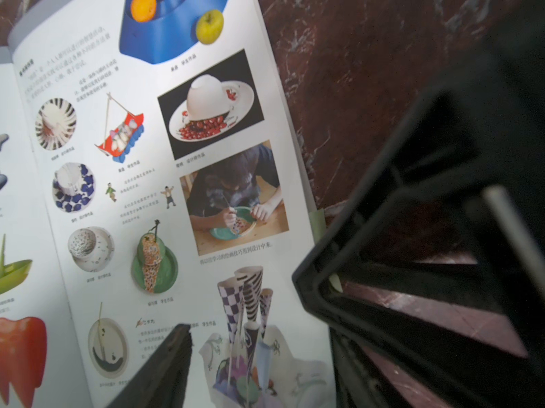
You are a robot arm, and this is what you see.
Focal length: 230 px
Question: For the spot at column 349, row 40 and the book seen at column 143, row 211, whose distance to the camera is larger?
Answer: The book seen at column 143, row 211.

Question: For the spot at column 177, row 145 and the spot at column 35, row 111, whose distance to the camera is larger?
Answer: The spot at column 35, row 111.

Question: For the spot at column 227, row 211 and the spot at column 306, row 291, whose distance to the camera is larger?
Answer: The spot at column 227, row 211.

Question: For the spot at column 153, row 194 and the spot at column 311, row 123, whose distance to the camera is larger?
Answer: The spot at column 153, row 194.

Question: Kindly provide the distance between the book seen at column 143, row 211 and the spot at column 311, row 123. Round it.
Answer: 11 cm.

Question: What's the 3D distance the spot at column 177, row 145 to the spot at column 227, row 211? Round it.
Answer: 5 cm.

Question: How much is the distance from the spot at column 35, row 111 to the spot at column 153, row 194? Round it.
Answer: 11 cm.

